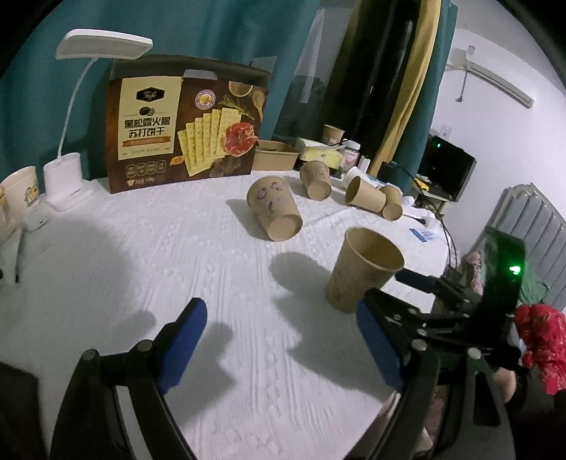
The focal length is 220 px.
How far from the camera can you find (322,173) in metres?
0.466

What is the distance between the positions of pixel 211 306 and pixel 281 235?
0.155 m

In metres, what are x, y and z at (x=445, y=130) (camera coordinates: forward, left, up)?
(1.427, -1.575, 1.054)

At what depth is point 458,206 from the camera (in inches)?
62.95

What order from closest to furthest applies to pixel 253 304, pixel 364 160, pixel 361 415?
pixel 361 415, pixel 253 304, pixel 364 160

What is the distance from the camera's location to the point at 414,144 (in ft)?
3.133

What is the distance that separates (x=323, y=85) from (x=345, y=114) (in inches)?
10.84

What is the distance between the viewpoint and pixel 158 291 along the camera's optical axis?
20.3cm

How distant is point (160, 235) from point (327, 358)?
261 mm

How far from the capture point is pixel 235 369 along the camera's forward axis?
163 mm

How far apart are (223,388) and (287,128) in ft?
5.011

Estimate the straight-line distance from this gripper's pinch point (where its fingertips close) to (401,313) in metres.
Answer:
0.105

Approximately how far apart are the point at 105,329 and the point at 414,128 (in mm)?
1391

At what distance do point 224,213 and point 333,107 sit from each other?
3.966 feet

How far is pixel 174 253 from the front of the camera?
253 millimetres

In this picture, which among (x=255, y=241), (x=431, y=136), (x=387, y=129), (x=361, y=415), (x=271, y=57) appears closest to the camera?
(x=361, y=415)

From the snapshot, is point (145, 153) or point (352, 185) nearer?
point (145, 153)

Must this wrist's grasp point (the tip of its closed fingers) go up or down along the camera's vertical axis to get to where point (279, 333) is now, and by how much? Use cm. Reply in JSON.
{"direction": "down", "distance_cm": 5.8}

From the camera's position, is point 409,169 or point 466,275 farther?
point 466,275

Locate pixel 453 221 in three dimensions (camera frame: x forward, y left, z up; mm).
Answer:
(1678, -1740, 197)

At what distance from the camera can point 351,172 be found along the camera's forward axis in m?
0.547

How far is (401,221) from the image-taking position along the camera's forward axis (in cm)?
52.6

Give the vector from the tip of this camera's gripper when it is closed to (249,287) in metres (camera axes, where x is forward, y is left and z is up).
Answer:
(0.114, 0.036, -0.019)

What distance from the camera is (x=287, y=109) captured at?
1.301 metres

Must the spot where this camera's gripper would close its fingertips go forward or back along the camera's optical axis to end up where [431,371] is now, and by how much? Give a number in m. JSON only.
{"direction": "back", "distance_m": 0.077}

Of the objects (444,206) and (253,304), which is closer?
(253,304)

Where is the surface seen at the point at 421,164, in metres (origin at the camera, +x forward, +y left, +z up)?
(1.504, -1.208, 0.659)
